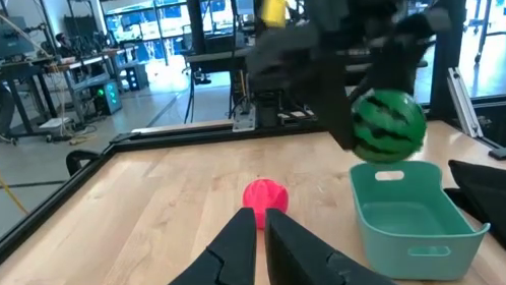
Distance from the jaw tips to the red fruit at 265,196 along the approach axis? Tell me briefly.
280 mm from the fingertips.

Horizontal alignment with the red fruit at 265,196 requires moving which way, left or right? Tell me briefly.
Right!

